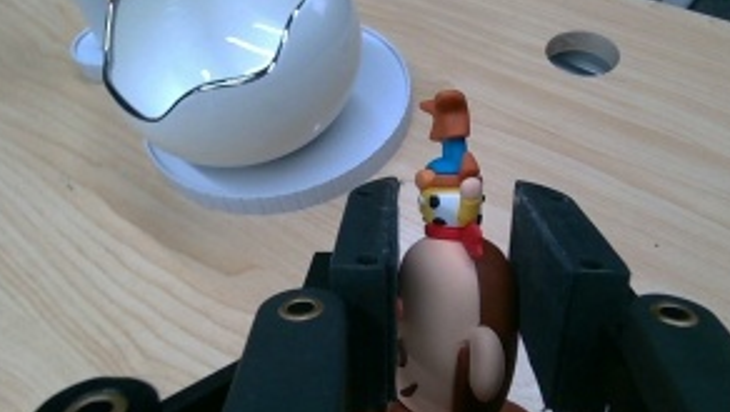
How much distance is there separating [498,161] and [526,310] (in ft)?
0.74

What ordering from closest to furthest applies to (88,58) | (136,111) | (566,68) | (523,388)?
1. (523,388)
2. (136,111)
3. (566,68)
4. (88,58)

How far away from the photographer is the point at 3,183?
347 millimetres

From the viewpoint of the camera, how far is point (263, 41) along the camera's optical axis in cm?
33.0

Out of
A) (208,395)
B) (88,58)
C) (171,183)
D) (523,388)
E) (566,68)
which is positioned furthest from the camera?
(88,58)

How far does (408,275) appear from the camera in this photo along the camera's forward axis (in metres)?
0.10

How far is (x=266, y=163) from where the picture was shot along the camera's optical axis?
1.016ft

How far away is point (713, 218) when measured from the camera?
27.1 cm

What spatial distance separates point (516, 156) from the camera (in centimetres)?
31.2

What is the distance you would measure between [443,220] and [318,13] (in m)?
0.18

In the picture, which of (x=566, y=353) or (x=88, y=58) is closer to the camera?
(x=566, y=353)

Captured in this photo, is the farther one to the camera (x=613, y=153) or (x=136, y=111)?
(x=613, y=153)

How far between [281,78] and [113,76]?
100 millimetres

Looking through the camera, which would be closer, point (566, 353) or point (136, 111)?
point (566, 353)

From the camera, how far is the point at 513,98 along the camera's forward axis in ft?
1.12

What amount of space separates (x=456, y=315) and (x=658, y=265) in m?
0.21

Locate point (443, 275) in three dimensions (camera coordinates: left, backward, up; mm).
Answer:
(-14, -95, -12)

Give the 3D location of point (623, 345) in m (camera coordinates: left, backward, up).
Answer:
(-0.035, -0.070, -0.019)

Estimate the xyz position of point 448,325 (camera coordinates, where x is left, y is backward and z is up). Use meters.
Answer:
(-0.015, -0.094, -0.021)

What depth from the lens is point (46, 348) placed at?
10.77 inches

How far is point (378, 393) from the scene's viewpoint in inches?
3.32

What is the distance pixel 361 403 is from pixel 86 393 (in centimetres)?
3.9

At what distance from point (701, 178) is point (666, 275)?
71 mm
